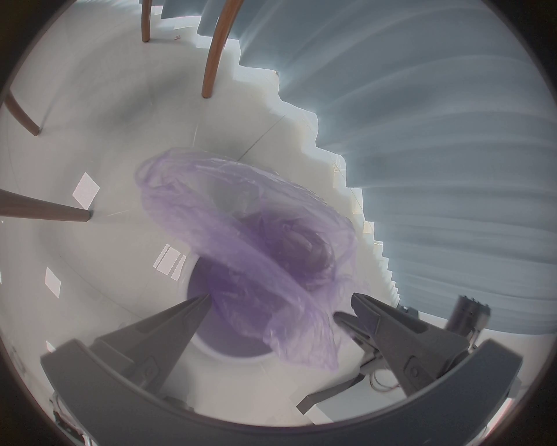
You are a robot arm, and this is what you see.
**Question:** Is the spot at pixel (x=150, y=172) less than 4 inches away from where the picture was taken? Answer yes or no.
**Answer:** No.

**Question:** Check which of the spot at pixel (x=403, y=264) and the spot at pixel (x=413, y=240) is farther from the camera. Tell me briefly.
**Answer:** My answer is the spot at pixel (x=403, y=264).

**Question:** I'm trying to tell which is farther from the camera, the spot at pixel (x=164, y=287) or the spot at pixel (x=358, y=180). Tell me briefly.
**Answer:** The more distant is the spot at pixel (x=358, y=180).

**Question:** Estimate the camera's range to the spot at pixel (x=312, y=138). Tell me briefly.
**Answer:** It's roughly 19.8 inches from the lens.

**Question:** Say the depth of the spot at pixel (x=403, y=259). Tell me briefly.
**Answer:** Close to 29.0 inches.

